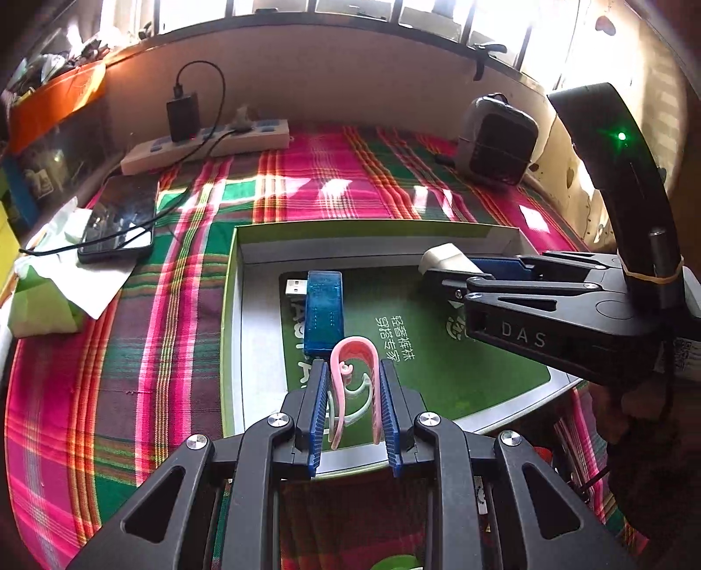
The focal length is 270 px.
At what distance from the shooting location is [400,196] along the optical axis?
0.885 feet

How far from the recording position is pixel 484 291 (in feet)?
0.37

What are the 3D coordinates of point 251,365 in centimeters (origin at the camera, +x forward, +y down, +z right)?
(14.1, 3.8, -5.5)

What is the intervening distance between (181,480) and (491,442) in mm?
92

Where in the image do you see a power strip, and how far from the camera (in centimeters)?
(205, 145), 28.0 centimeters

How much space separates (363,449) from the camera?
12.2 cm

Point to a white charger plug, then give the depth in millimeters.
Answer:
(446, 257), 174 millimeters

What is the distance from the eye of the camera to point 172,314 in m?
0.15

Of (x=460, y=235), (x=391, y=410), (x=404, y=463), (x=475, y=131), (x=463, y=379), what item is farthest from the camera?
(x=475, y=131)

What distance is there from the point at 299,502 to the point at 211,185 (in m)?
0.30

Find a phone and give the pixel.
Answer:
[118,223]

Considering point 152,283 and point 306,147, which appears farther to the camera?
point 306,147

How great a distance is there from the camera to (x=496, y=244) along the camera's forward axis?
220mm

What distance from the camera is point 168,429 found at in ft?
0.36

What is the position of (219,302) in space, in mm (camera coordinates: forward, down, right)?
(164, 3, -86)

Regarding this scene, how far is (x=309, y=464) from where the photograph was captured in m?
0.07

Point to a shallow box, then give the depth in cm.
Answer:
(373, 232), 18.6 cm

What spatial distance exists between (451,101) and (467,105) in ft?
0.13

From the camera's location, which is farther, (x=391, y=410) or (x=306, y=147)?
(x=306, y=147)

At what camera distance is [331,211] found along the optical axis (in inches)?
9.39

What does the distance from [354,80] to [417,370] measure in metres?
0.46
